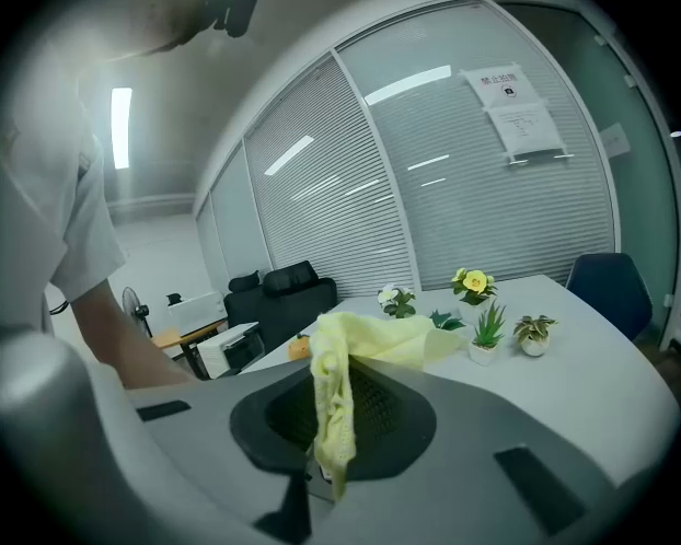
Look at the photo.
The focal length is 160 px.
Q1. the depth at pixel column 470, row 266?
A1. 0.64 m

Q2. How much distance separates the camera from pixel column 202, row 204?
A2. 2.03 m

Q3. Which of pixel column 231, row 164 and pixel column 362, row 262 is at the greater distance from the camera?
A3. pixel column 231, row 164

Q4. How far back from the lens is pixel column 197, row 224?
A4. 2.36 m

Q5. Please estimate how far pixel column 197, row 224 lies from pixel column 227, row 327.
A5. 2.31 m

